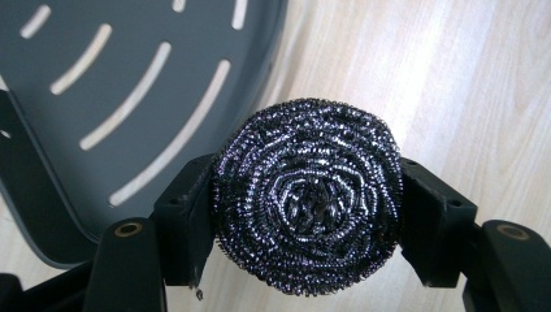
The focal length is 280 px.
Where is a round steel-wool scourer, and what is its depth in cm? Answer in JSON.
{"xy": [307, 178], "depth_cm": 7.8}
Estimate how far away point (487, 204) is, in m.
0.18
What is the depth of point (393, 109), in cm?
18.5
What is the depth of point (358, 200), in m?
0.08
